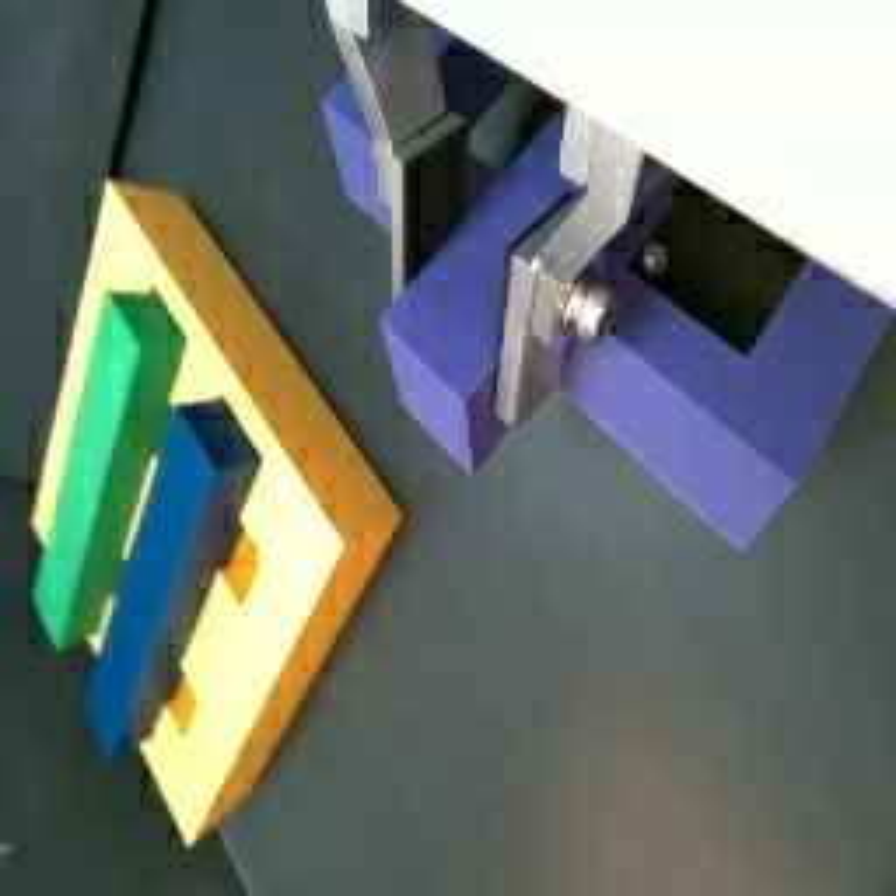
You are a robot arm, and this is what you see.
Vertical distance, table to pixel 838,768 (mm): 0
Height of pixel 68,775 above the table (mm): 67
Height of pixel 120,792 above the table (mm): 43
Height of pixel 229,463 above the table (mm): 72
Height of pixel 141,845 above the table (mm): 45
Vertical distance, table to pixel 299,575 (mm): 54
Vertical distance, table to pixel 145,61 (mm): 0
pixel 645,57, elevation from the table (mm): 172
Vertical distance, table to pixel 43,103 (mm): 43
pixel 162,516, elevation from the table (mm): 81
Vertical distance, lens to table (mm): 246
